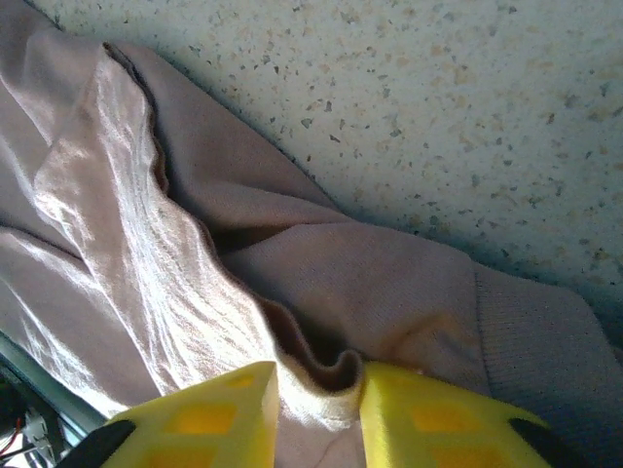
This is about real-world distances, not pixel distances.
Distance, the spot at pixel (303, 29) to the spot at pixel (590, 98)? 0.081 meters
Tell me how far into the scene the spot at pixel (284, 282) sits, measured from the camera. 0.101 meters
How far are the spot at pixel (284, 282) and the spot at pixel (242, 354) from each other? 0.035 meters
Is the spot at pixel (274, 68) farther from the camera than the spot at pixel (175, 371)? no
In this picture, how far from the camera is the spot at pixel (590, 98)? 0.083 meters
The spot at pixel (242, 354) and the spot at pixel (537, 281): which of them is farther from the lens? the spot at pixel (242, 354)
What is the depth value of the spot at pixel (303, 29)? 0.118 meters
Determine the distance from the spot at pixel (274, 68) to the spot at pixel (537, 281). 0.103 meters
